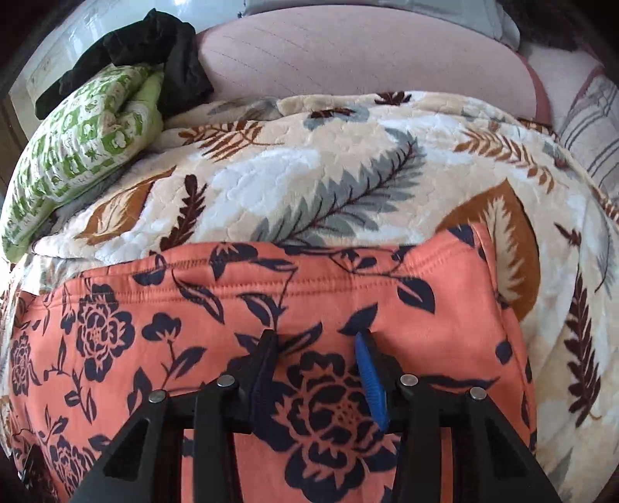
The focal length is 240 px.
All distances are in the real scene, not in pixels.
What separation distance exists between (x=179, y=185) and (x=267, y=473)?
23.9cm

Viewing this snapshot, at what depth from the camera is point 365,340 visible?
10.2 cm

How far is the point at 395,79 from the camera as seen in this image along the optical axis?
0.244 m

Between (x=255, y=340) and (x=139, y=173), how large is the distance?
1.004 feet

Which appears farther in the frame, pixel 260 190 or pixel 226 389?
pixel 260 190

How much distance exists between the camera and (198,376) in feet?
0.335

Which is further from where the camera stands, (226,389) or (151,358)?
(151,358)

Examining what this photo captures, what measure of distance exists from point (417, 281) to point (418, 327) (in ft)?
0.087

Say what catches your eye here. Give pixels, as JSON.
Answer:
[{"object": "striped pillow", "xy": [584, 127]}, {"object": "black garment", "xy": [154, 50]}, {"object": "pink cushion", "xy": [368, 54]}]

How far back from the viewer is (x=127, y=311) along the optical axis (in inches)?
4.77

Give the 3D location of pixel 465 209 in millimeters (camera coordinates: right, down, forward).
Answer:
(124, -51, 161)

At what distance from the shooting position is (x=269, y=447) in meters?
0.083

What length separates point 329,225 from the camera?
0.164 m

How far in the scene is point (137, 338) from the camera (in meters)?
0.112

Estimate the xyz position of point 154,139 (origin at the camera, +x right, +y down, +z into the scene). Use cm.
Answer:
(-24.7, -20.6, 26.3)

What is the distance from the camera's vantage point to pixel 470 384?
0.085m

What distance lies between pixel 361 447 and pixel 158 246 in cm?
19.9
